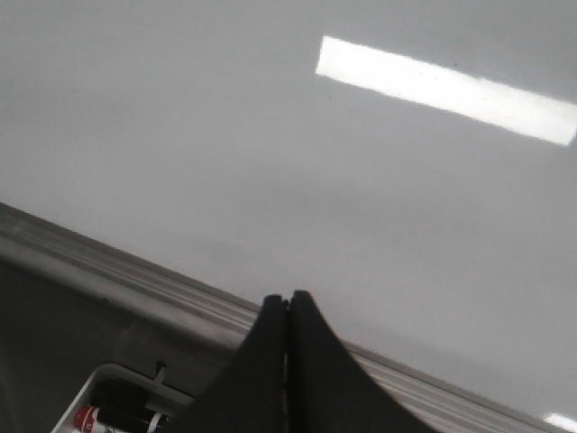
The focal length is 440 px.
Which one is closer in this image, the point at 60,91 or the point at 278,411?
the point at 278,411

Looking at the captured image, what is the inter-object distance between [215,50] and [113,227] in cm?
8.8

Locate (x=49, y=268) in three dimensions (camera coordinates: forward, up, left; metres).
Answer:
(0.200, -0.027, 0.109)

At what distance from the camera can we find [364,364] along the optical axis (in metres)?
0.172

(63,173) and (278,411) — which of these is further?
(63,173)

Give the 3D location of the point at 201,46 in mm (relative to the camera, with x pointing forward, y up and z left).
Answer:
(190, 69, 39)

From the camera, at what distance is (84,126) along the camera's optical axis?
0.633ft

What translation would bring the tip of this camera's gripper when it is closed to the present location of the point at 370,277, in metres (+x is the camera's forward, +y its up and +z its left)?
(0.063, 0.003, -0.031)

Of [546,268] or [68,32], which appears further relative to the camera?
[68,32]

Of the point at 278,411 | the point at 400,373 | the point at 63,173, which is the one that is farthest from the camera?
the point at 63,173

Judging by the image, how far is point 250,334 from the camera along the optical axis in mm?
92

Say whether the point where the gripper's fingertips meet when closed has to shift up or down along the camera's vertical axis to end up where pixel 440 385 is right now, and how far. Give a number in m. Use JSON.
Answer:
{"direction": "down", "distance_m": 0.037}

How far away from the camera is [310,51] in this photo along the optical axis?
0.184 metres

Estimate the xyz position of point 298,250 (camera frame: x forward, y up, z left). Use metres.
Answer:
(0.184, -0.018, -0.003)

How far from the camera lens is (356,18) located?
183mm

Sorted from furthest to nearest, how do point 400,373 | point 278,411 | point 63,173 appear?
point 63,173
point 400,373
point 278,411

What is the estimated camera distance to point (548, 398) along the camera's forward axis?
0.172 meters

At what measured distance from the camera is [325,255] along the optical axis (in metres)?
0.183

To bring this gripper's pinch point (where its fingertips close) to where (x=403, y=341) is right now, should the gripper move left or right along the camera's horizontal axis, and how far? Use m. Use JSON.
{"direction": "right", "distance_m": 0.044}

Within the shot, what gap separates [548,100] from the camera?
0.570 feet

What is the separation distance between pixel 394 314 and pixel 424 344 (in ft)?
0.053

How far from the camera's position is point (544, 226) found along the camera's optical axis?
173 millimetres

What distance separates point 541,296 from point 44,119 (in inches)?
8.61

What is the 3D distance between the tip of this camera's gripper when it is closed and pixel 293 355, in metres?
0.027

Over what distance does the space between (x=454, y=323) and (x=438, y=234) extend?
0.036 metres

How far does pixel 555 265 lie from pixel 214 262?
136mm

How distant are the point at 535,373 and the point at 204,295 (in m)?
0.135
